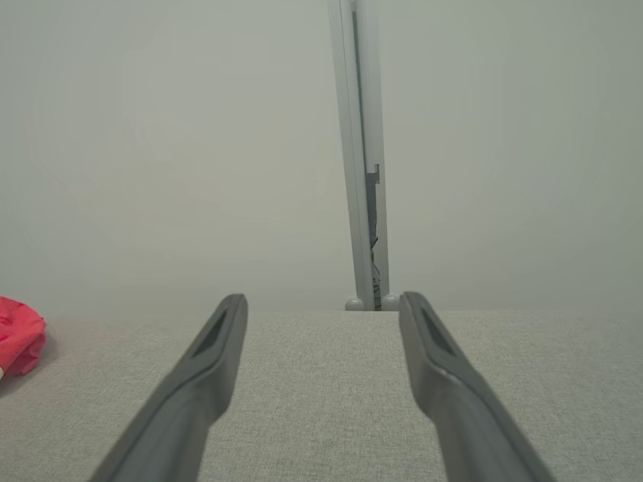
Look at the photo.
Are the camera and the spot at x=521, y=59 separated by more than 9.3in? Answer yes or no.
yes
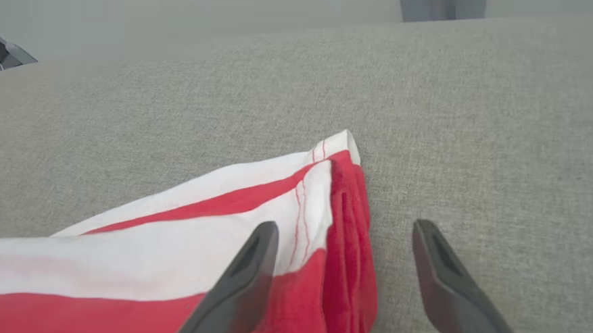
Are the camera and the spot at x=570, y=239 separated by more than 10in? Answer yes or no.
no
